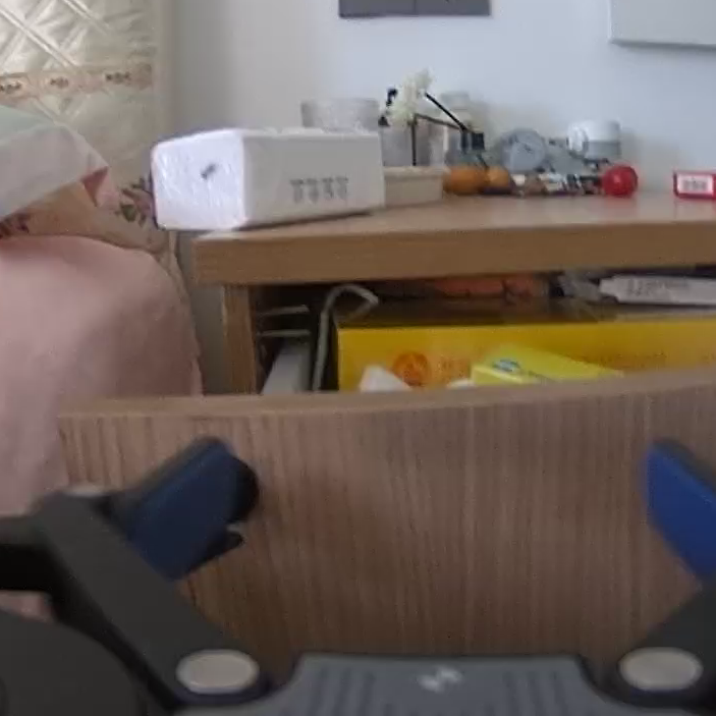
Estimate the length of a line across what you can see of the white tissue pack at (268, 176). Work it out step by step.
Actual size ≈ 15.6 cm
Edges: (153, 185), (382, 168)
Size in the image = √((382 − 153)² + (185 − 168)²) = 230 px
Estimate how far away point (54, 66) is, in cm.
63.4
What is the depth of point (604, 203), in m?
0.547
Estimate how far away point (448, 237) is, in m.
0.395
